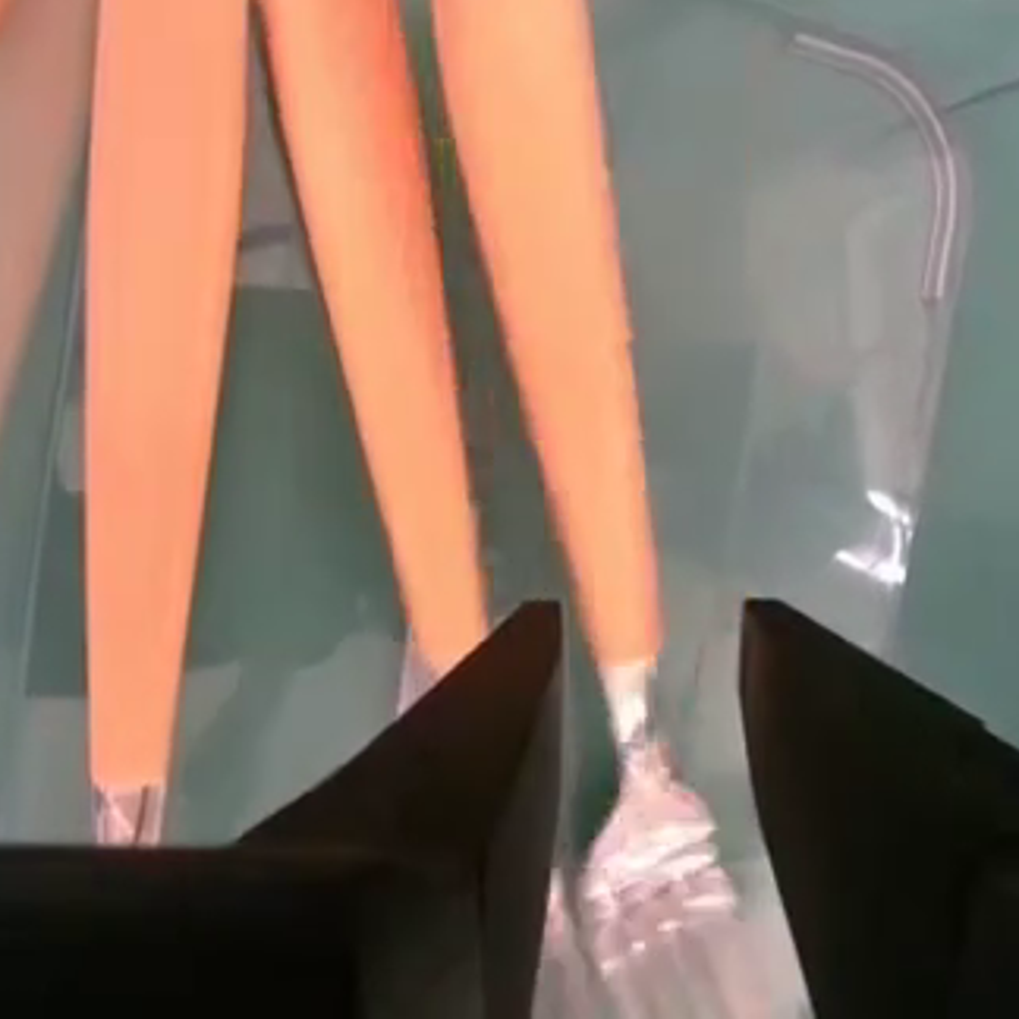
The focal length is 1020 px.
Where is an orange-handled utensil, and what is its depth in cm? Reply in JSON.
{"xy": [171, 23], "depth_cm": 13.6}
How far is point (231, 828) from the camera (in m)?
0.159
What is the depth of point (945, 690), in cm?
20.1
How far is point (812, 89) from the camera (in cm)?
18.0
